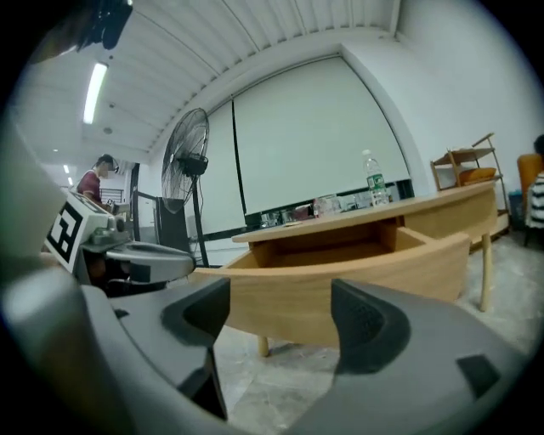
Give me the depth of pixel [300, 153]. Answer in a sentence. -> It's about 1.25 metres away.
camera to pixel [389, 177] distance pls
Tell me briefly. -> Close to 0.93 metres.
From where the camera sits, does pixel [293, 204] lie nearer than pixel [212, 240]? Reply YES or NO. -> YES
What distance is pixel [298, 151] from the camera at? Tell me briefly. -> About 1.25 metres from the camera.
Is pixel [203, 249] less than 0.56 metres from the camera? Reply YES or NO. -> NO
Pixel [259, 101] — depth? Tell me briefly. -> Around 1.42 metres.
